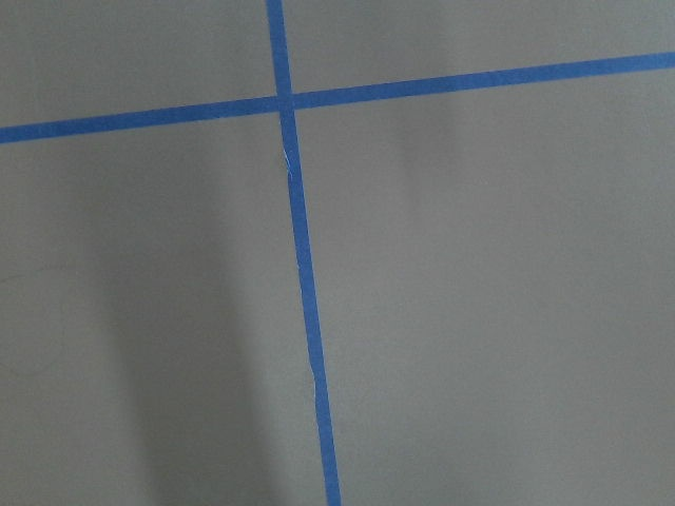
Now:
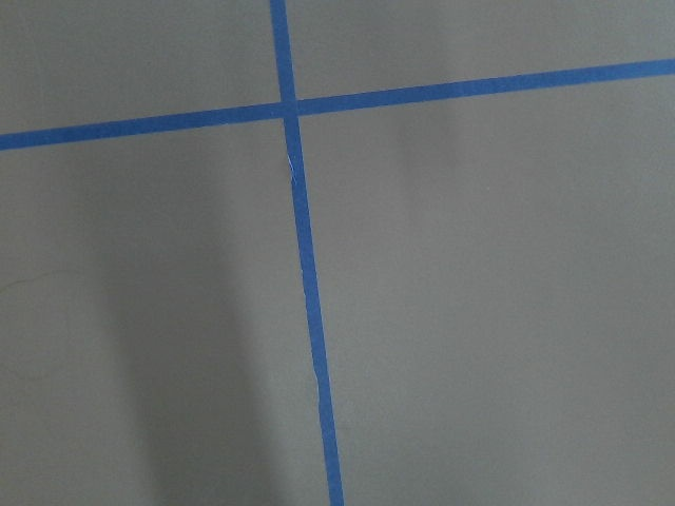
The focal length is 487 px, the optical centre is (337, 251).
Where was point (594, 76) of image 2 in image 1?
[593, 69]
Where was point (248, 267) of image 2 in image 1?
[244, 262]
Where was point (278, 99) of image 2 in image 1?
[274, 93]
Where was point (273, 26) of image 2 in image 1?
[269, 19]
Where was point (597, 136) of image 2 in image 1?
[596, 130]
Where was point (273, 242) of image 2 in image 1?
[269, 237]
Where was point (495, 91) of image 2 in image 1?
[493, 84]
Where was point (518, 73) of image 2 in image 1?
[516, 66]
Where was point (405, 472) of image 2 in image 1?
[402, 469]
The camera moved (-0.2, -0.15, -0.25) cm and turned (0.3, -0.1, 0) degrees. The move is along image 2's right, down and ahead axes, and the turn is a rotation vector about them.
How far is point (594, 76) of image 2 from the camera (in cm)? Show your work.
In image 1: (593, 69)
Lens distortion: small
With the camera's turn undone = (593, 69) rotated by (-0.3, 0.1, 0) degrees = (594, 72)
Shift in y = 72 - 76 = -4 px, too small to triangulate
Depth ≈ 32.3 cm
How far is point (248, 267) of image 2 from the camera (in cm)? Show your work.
In image 1: (244, 262)
Lens distortion: small
With the camera's turn undone = (244, 262) rotated by (-0.3, 0.1, 0) degrees = (245, 265)
Shift in x = 245 - 248 = -3 px, too small to triangulate
Depth ≈ 33.3 cm
